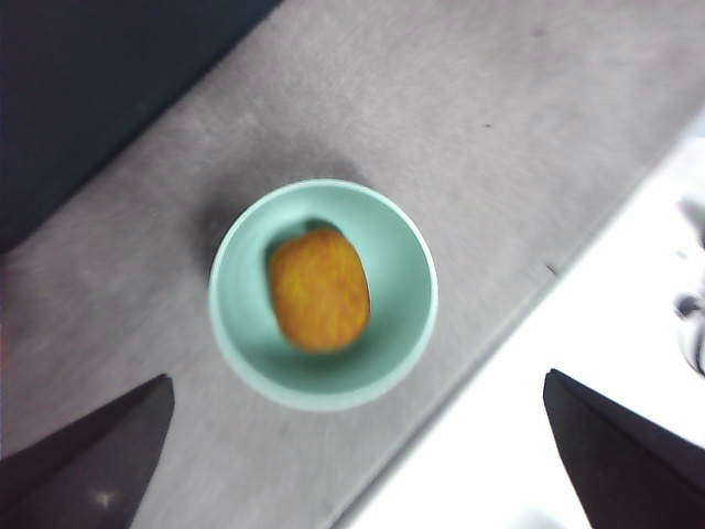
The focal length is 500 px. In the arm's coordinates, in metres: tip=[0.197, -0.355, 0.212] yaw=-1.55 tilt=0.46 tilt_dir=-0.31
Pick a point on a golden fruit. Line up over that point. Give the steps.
Golden fruit: at (318, 289)
Where the gripper would land: (319, 340)
Error right in the picture ≈ 0.000 m
Error up in the picture ≈ 0.028 m
Picture right, in the arm's axes = (cos(yaw), sin(yaw)) = (cos(-1.55), sin(-1.55)) = (0.021, -1.000)
Picture up, in the arm's axes = (-sin(yaw), cos(yaw)) = (1.000, 0.021)
Move = error right × picture right + error up × picture up = 0.000 × (0.021, -1.000) + 0.028 × (1.000, 0.021) = (0.028, 0.001) m
Target = tip + move = (0.197, -0.355) + (0.028, 0.001) = (0.225, -0.354) m
Distance to move = √(0.028² + 0.001²) = 0.028 m
Lined up before the move (within 0.02 m)? 0.028 ≥ 0.02, so no
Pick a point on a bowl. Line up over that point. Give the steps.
Bowl: at (237, 331)
Where the gripper would land: (319, 340)
Error right in the picture ≈ -0.044 m
Error up in the picture ≈ 0.006 m
Picture right, in the arm's axes = (cos(yaw), sin(yaw)) = (cos(-1.55), sin(-1.55)) = (0.021, -1.000)
Picture up, in the arm's axes = (-sin(yaw), cos(yaw)) = (1.000, 0.021)
Move = error right × picture right + error up × picture up = -0.044 × (0.021, -1.000) + 0.006 × (1.000, 0.021) = (0.005, 0.044) m
Target = tip + move = (0.197, -0.355) + (0.005, 0.044) = (0.202, -0.311) m
Distance to move = √(0.005² + 0.044²) = 0.044 m
Lined up before the move (within 0.02 m)? 0.044 ≥ 0.02, so no
